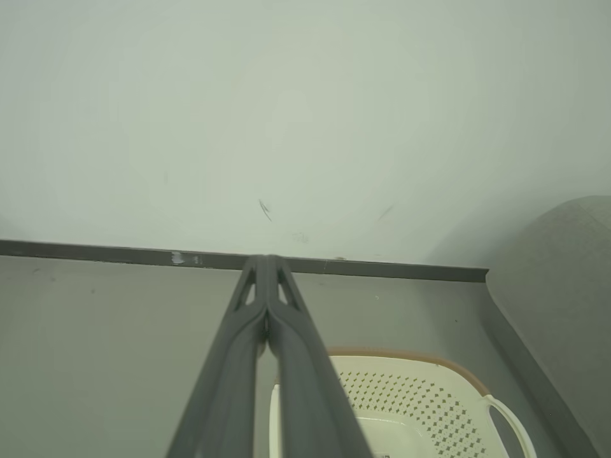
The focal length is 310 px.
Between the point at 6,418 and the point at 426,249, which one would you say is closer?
the point at 6,418

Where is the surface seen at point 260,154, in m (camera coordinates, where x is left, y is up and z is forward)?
(0.083, 0.139, 0.577)

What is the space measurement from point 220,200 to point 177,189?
0.293 ft

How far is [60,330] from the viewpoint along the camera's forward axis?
53.0 cm

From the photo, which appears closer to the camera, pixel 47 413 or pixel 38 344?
pixel 47 413

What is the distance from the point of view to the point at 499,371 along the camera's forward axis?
2.092 feet

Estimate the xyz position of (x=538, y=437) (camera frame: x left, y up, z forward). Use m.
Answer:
(-0.407, -0.362, 0.535)

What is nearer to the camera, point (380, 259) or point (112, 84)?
point (112, 84)

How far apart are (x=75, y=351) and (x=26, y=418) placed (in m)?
0.124

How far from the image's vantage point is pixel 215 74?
1.602 feet

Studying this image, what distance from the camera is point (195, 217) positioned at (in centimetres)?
65.0

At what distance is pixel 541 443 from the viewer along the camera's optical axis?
1.729 ft

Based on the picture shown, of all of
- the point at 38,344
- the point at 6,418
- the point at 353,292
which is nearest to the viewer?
the point at 6,418

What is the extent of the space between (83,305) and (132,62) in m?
0.479

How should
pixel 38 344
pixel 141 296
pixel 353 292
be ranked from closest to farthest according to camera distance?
pixel 38 344 → pixel 141 296 → pixel 353 292

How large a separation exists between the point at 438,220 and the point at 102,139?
703mm

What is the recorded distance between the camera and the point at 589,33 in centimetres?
50.2

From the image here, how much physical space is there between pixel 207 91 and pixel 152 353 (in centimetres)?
47.5

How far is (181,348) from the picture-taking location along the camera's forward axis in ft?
1.806

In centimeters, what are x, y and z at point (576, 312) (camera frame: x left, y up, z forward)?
(-39.9, -12.4, 47.1)

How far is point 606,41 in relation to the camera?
511 mm

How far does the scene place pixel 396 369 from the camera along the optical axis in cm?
45.4

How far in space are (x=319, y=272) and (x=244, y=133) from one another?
1.263 ft
